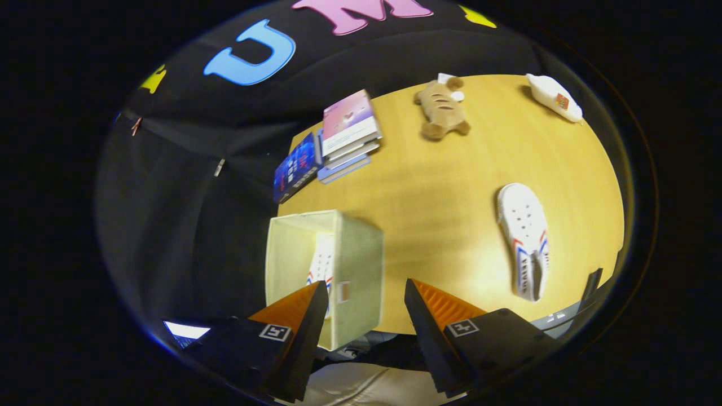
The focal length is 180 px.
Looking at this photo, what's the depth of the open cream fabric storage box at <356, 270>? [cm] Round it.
Roughly 29 cm.
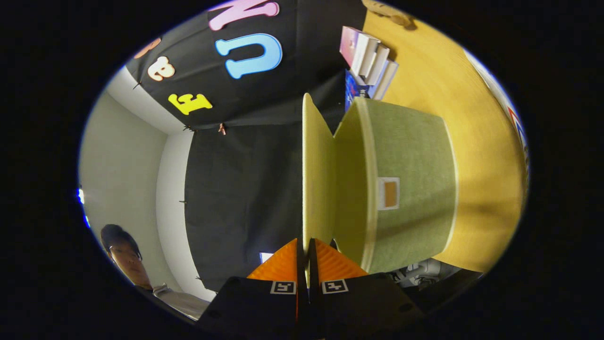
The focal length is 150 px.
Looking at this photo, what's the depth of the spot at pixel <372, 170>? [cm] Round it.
Roughly 16 cm.
